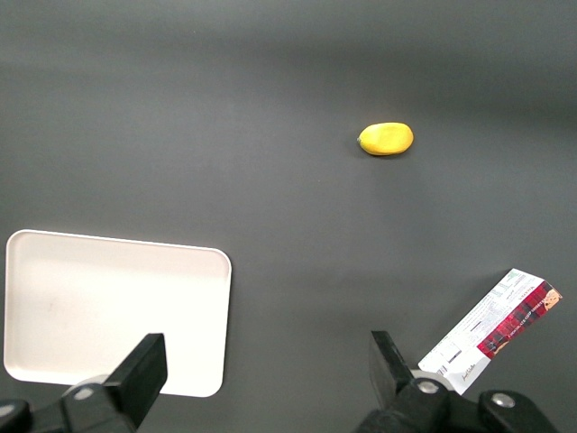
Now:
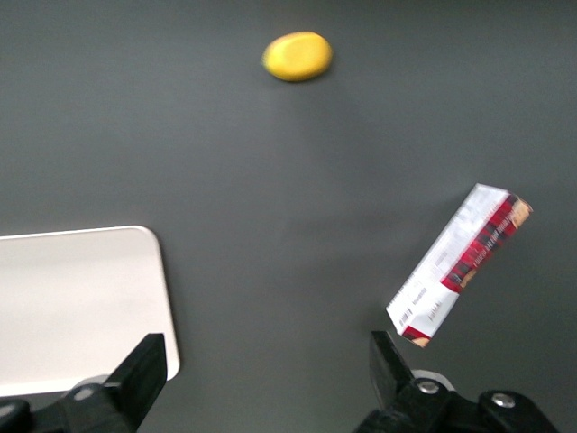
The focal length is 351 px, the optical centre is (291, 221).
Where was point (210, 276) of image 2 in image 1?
[269, 306]
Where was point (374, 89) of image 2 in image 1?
[440, 174]
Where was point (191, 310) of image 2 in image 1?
[245, 334]
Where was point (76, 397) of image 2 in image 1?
on the gripper
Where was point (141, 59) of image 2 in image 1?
[255, 114]
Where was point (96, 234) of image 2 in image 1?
[179, 250]
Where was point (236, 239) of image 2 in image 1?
[300, 277]
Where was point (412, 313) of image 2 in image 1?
[447, 370]
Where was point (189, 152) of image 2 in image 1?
[277, 196]
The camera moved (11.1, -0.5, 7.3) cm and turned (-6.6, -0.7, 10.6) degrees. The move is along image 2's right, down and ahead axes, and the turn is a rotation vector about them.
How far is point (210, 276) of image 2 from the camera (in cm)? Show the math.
In image 1: (269, 306)
Lens distortion: small
With the camera's turn undone = (269, 306) rotated by (6.6, 0.7, -10.6) degrees = (286, 266)
Disparity in x = 286 - 210 = 76 px
Pixels from centre = 286 - 291 = -5 px
Depth = (focal length * move right - pixels from centre * move ahead) / disparity = (351 * 11.1 - (-5) * 7.3) / 76 = (3896.1 - (-36.5)) / 76 = 3932.6 / 76 = 51.7 cm
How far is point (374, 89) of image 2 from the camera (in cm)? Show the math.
In image 1: (440, 174)
Lens distortion: small
With the camera's turn undone = (440, 174) rotated by (6.6, 0.7, -10.6) degrees = (434, 104)
Disparity in x = 434 - 374 = 60 px
Pixels from centre = 434 - 291 = 143 px
Depth = (focal length * move right - pixels from centre * move ahead) / disparity = (351 * 11.1 - 143 * 7.3) / 60 = (3896.1 - 1043.9) / 60 = 2852.2 / 60 = 47.5 cm
